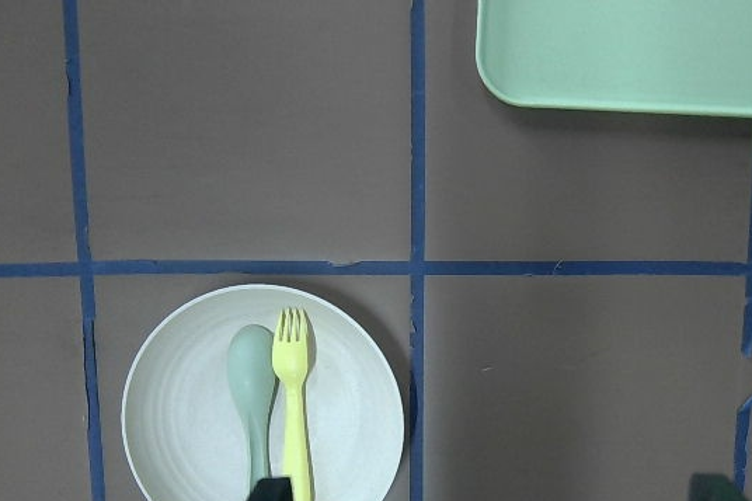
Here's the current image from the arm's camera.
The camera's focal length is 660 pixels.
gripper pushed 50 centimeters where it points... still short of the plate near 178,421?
No.
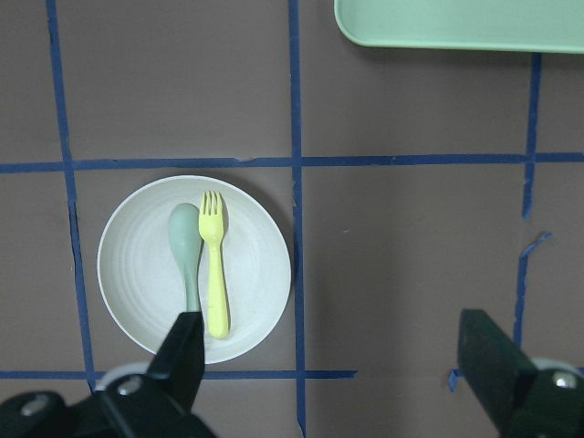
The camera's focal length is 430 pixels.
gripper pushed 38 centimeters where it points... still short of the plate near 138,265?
No.
